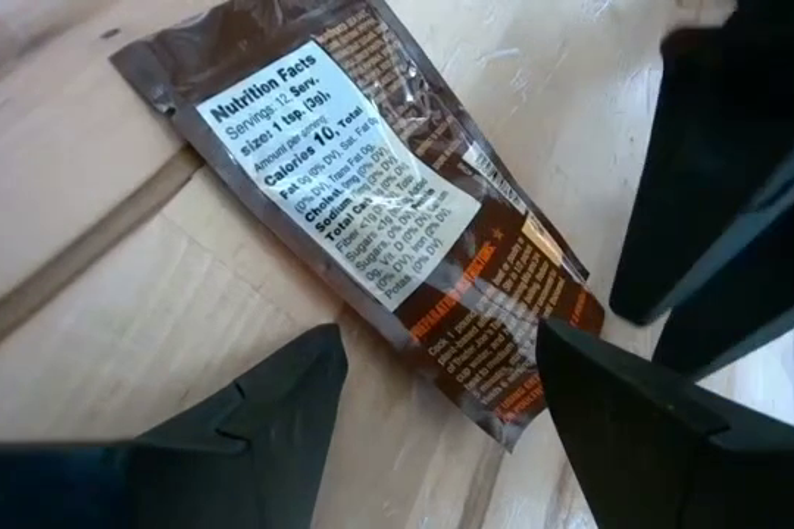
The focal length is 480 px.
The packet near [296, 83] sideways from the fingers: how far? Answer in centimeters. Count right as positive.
-3
